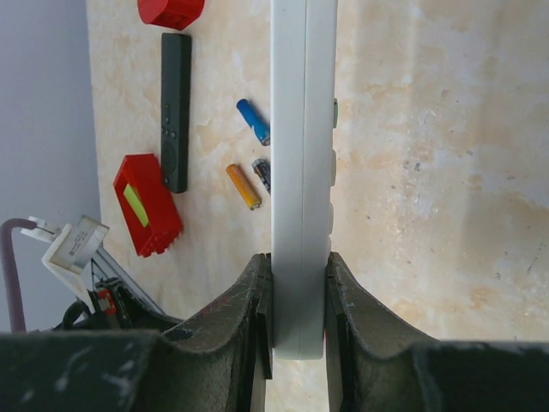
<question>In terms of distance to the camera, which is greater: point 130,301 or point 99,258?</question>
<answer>point 99,258</answer>
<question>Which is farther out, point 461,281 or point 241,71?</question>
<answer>point 241,71</answer>
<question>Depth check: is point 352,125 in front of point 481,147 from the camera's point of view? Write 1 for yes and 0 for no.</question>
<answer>0</answer>
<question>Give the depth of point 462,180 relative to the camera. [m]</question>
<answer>0.175 meters</answer>
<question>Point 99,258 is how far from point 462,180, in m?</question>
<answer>0.654 meters</answer>
